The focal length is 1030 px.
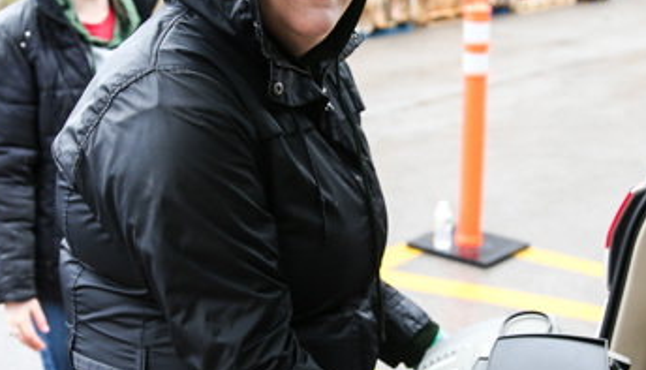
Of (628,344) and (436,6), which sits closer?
(628,344)

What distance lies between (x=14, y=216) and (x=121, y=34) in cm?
64

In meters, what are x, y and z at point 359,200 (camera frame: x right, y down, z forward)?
(0.06, 0.03, 1.76)

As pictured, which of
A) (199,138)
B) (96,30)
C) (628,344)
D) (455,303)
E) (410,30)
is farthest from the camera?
(410,30)

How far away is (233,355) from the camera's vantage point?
1.48 meters

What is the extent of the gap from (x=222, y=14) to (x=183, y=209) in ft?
1.14

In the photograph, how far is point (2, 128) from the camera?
2759mm

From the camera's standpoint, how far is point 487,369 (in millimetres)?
1969

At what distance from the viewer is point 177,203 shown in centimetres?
144

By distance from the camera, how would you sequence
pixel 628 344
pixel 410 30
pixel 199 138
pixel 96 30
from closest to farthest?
pixel 199 138
pixel 628 344
pixel 96 30
pixel 410 30

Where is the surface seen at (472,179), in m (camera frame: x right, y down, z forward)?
(0.81, -0.03, 5.65)

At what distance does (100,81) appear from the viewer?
1.62 m

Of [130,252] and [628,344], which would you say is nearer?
[130,252]

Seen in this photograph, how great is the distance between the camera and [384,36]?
1389 cm

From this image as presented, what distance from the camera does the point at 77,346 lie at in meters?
1.79

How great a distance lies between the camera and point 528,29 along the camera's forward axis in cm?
1491

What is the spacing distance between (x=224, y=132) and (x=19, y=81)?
1.42 metres

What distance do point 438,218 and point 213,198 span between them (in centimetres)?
443

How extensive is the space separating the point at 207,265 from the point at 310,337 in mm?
341

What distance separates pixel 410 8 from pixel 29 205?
39.4 ft

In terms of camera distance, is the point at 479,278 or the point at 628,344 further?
the point at 479,278

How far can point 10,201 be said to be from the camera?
9.11 feet

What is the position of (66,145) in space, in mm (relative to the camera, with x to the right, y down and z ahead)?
(-415, -63, 1666)
